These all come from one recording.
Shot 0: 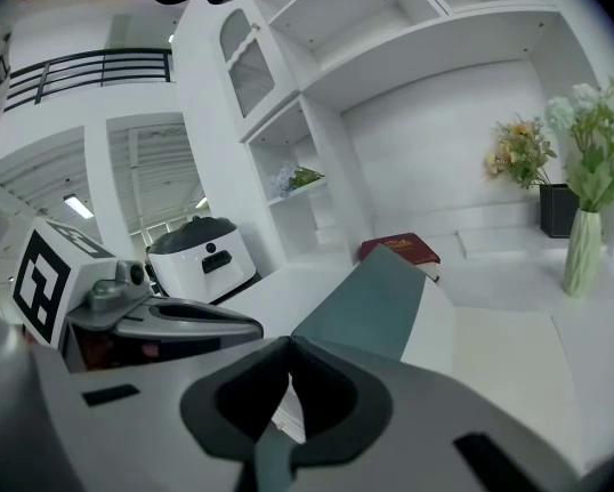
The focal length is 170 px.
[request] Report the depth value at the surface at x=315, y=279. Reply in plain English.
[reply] 48.2 centimetres, roughly.
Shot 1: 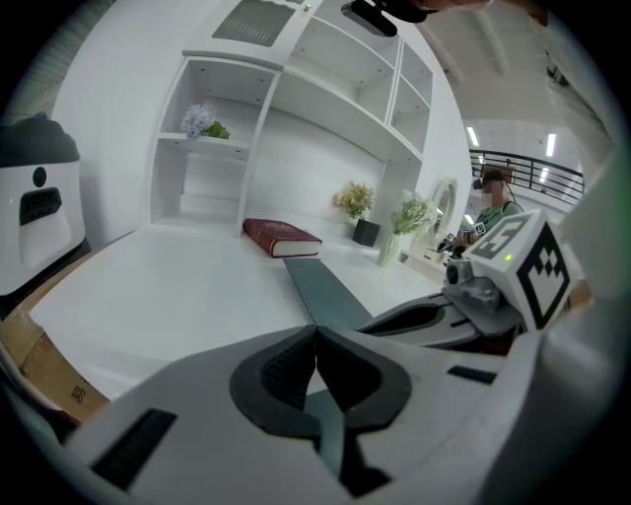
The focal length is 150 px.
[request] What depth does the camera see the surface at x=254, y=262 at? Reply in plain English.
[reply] It's roughly 30.4 centimetres from the lens.
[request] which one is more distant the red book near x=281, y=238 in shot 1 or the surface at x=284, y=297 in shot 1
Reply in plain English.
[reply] The red book near x=281, y=238 in shot 1 is further away.
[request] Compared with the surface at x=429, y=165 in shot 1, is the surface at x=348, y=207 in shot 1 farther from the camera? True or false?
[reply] False.
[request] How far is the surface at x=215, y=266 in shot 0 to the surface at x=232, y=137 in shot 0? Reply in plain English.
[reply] It's about 85.3 centimetres.
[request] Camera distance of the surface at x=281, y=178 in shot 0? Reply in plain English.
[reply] 49.1 centimetres, roughly.
